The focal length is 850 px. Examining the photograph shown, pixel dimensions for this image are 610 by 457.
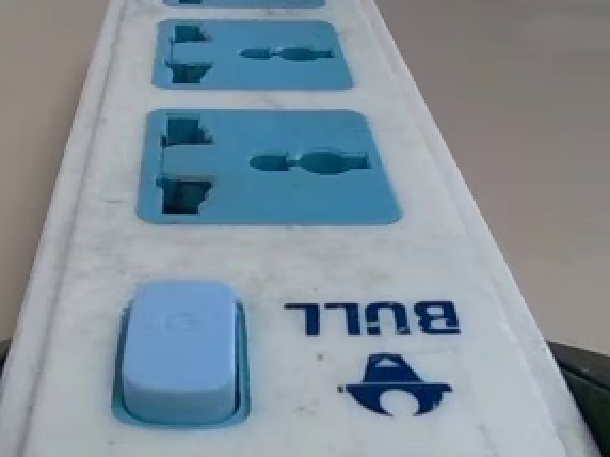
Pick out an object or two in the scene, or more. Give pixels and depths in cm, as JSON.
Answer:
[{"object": "switch", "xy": [184, 355], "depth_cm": 7.6}]

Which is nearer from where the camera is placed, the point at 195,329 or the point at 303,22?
the point at 195,329

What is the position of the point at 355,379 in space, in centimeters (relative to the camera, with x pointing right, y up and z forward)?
(0.5, -1.4, 8.1)

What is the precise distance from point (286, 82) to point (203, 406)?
3.11 inches

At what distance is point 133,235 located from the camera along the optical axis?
0.324 ft

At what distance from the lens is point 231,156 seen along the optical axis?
11.7 centimetres

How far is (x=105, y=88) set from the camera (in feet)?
0.451

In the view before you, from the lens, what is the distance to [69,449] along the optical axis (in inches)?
2.71

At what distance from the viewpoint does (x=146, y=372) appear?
0.073m

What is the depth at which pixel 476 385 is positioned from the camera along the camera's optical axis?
0.081 metres

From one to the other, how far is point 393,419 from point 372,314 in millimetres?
15

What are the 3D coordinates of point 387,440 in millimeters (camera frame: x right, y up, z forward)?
(7, -19, 75)

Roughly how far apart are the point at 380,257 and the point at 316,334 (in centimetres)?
1.6

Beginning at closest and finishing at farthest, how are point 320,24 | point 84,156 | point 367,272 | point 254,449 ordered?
point 254,449
point 367,272
point 84,156
point 320,24

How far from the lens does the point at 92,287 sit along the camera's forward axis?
0.089 metres

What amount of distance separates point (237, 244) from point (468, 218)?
0.096 feet

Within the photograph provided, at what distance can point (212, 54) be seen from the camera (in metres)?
0.149

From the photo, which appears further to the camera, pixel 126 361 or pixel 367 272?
pixel 367 272
